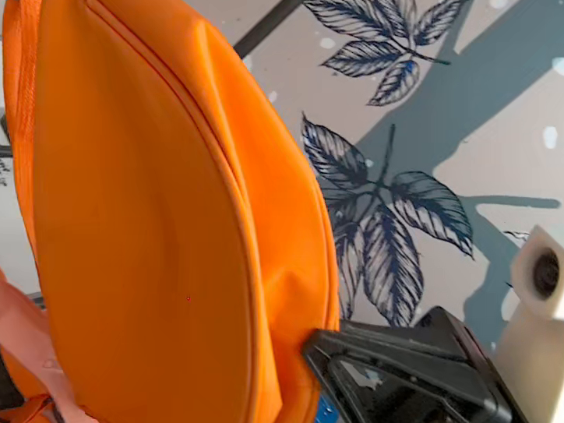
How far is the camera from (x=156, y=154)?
8.31 inches

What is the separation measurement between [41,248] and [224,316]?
0.118 metres

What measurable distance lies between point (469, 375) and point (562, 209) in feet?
1.622

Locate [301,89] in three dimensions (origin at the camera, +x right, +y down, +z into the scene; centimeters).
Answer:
(2.3, -17.2, 78.5)

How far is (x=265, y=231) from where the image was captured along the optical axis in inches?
8.89

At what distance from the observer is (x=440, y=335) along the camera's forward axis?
28.6 centimetres

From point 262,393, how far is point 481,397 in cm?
9.6

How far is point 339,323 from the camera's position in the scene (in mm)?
263

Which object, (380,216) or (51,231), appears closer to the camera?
(51,231)

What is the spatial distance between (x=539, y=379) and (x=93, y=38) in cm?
23.7

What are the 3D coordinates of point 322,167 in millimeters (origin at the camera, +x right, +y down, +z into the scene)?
(51, -63, 785)

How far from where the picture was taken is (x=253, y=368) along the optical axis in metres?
0.222

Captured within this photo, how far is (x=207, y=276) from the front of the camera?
220mm

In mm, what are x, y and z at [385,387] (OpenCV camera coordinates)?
(46, 78, 269)

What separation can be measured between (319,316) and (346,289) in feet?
1.811

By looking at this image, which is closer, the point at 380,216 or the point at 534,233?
the point at 534,233

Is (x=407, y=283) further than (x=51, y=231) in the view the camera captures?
Yes

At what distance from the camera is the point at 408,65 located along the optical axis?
0.726 m

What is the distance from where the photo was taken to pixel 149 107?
202 mm

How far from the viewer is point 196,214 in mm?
212

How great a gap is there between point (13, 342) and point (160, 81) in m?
0.328
